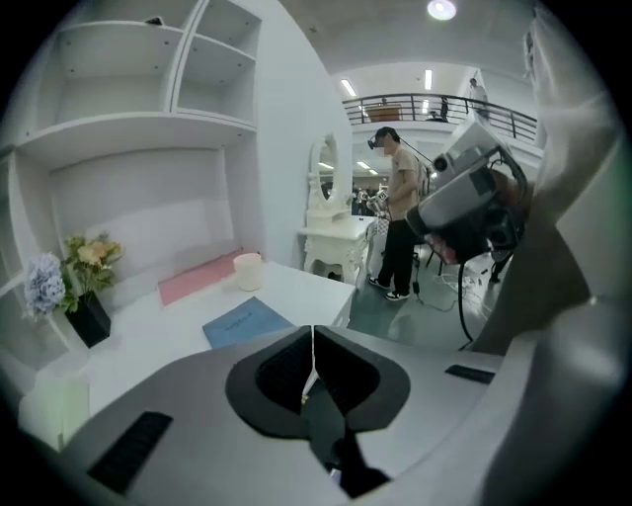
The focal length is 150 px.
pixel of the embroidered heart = embroidered heart not visible
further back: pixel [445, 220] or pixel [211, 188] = pixel [211, 188]
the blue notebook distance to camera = 29.4 centimetres
